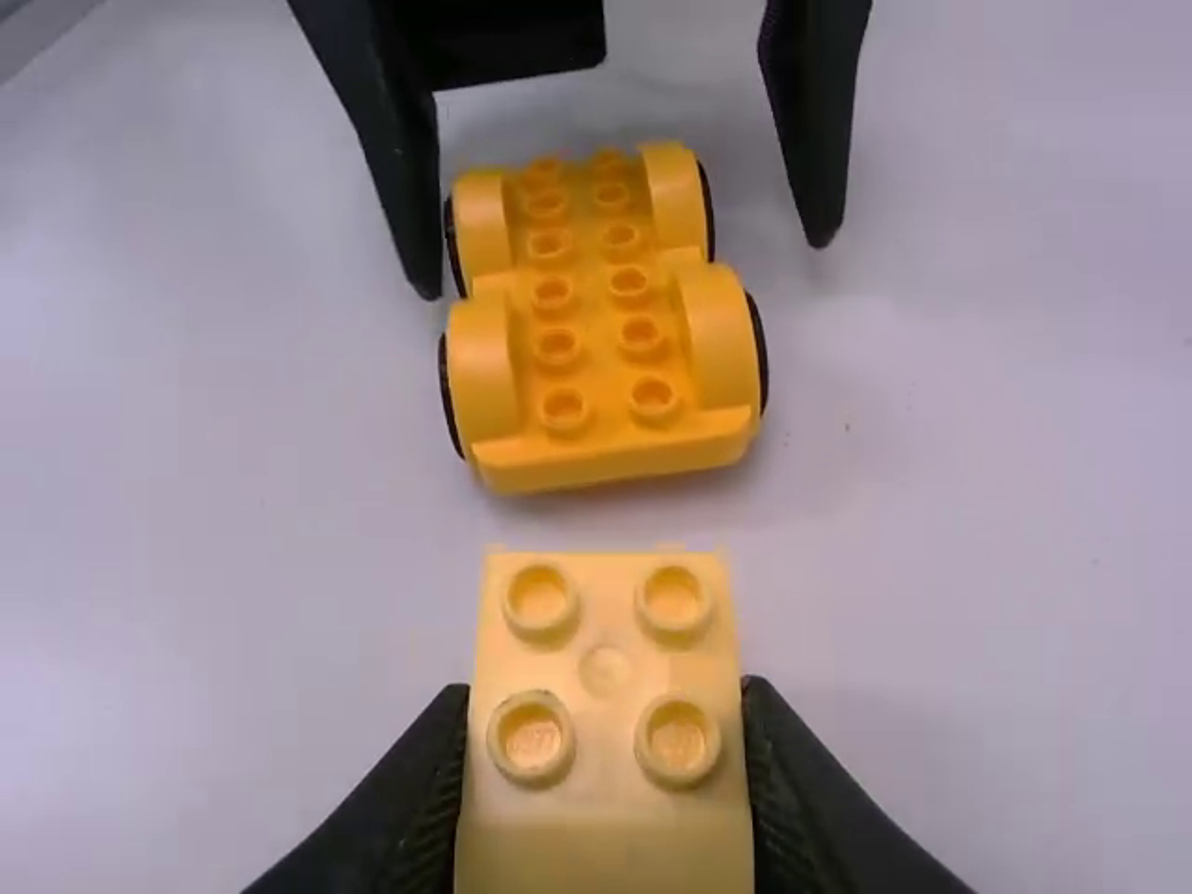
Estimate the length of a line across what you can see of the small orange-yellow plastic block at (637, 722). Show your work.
Physical span ≈ 3.1 cm
Opposite edges: (468, 722), (740, 722)
Span in pixels = 740 - 468 = 272 px
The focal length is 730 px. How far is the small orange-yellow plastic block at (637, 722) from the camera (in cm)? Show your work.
Distance = focal length * physical span / span in pixels = 730 * 3.1 / 272 = 8.3 cm
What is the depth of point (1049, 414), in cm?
14.9
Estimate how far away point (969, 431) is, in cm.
14.8
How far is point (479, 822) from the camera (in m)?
0.078
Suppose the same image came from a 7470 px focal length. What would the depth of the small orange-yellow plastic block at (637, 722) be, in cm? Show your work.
Distance = focal length * physical span / span in pixels = 7470 * 3.1 / 272 = 85.1 cm
